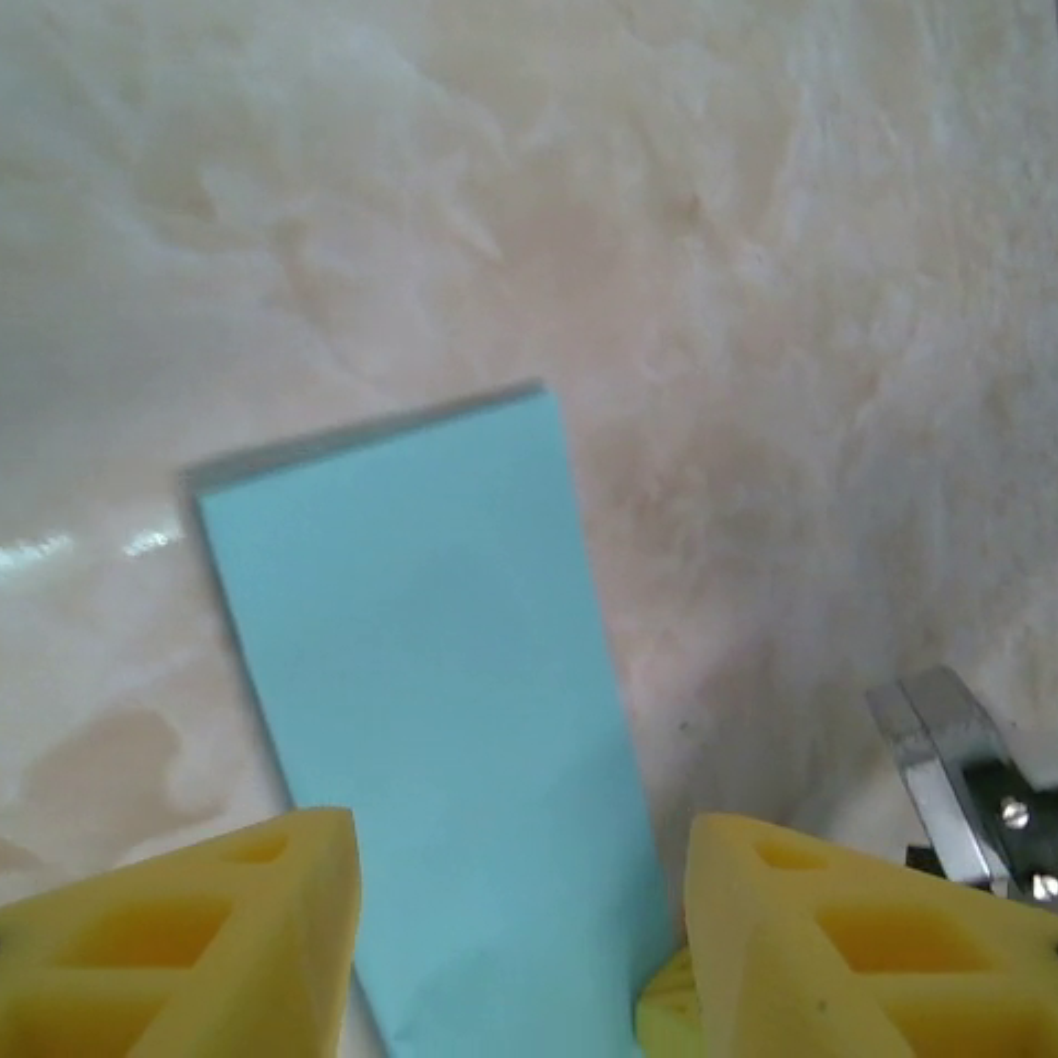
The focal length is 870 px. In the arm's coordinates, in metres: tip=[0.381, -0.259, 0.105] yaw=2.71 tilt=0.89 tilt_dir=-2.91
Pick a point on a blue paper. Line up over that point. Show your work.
Blue paper: at (406, 571)
Spot straight below the gripper: (189, 739)
Gap right in the picture ≈ 0.047 m
Gap up in the picture ≈ 0.030 m
Picture right, in the arm's axes = (cos(yaw), sin(yaw)) = (cos(2.71), sin(2.71)) = (-0.908, 0.418)
Picture up, in the arm's axes = (-sin(yaw), cos(yaw)) = (-0.418, -0.908)
Move = gap right · picture right + gap up · picture up = 0.047 · (-0.908, 0.418) + 0.030 · (-0.418, -0.908) = (-0.055, -0.008) m
New position = tip + move = (0.381, -0.259) + (-0.055, -0.008) = (0.326, -0.267) m
Distance to move = √((-0.055)² + (-0.008)²) = 0.056 m
Lined up before the move (within 0.02 m)? 0.056 ≥ 0.02, so no
